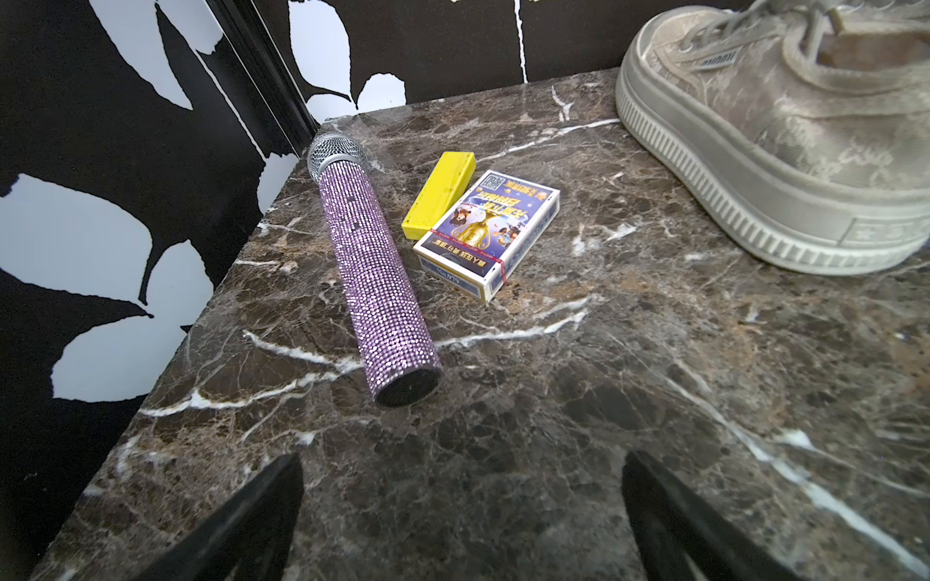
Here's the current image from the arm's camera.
<question>Were the photo reflected across its horizontal midline, where would the beige shoe at 784,130 end up, left or right?</question>
<answer>Right.</answer>
<question>Splitting the image down the middle and listing items per half, on which half's list, right or left, does the beige shoe at 784,130 not appear?</question>
<answer>Left.</answer>
<question>In a y-up frame laid over the photo, is the y component of the offset vector from the beige shoe at 784,130 toward the purple rhinestone microphone at 373,267 negative or positive?</question>
<answer>Negative.</answer>
